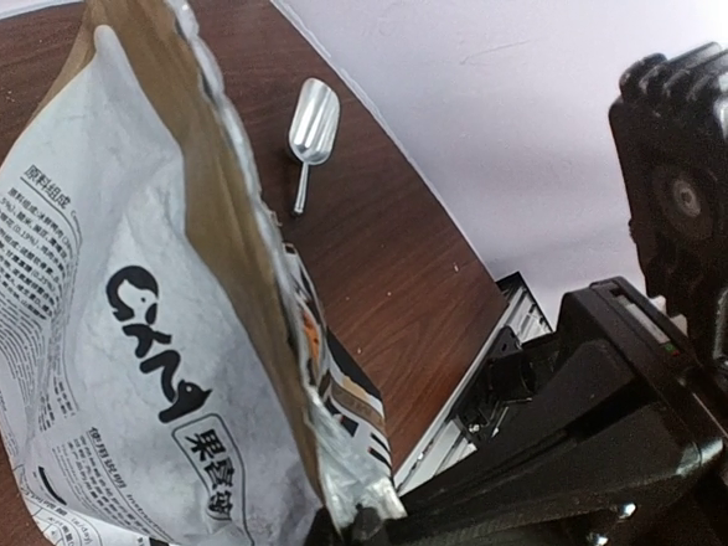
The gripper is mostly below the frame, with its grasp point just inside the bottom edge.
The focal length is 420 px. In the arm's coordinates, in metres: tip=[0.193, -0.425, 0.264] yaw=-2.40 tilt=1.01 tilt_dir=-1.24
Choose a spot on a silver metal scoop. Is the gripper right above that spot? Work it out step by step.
Silver metal scoop: pixel (315, 120)
Where the gripper would land: (171, 499)
Offset right in the image ≈ 0.074 m
Offset up in the image ≈ 0.395 m
Image right, in the arm's axes = (cos(yaw), sin(yaw)) = (cos(-2.40), sin(-2.40)) = (-0.737, -0.675)
Image up, in the arm's axes = (-sin(yaw), cos(yaw)) = (0.675, -0.737)
Move = offset right · image right + offset up · image up = 0.074 · (-0.737, -0.675) + 0.395 · (0.675, -0.737) = (0.212, -0.341) m
Target = tip + move = (0.193, -0.425) + (0.212, -0.341) = (0.405, -0.766) m
Length of the move = √(0.212² + (-0.341)²) = 0.402 m
Lined up (within 0.02 m)? 0.402 ≥ 0.02, so no
